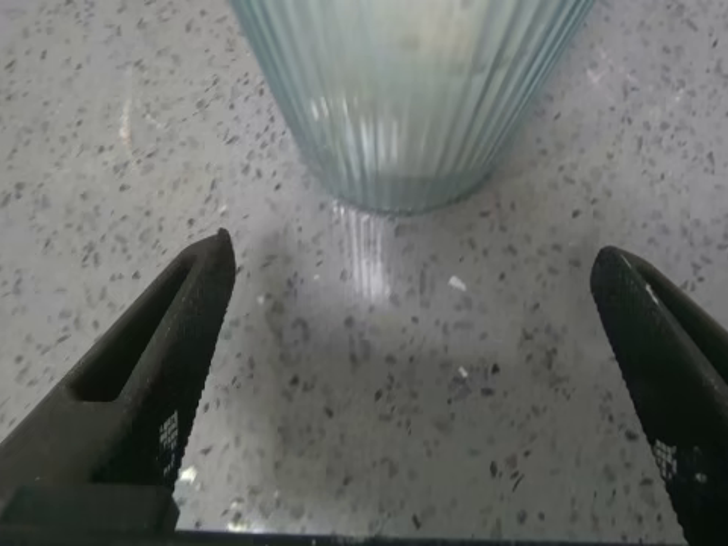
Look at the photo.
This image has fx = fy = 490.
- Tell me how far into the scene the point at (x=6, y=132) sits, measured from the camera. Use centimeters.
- 16.9 cm
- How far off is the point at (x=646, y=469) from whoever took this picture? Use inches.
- 5.3 in
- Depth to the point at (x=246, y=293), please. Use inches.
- 5.9 in
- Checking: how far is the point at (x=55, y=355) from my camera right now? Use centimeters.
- 14.7 cm
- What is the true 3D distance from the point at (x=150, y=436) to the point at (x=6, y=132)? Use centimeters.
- 14.7 cm
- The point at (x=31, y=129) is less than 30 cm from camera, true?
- yes
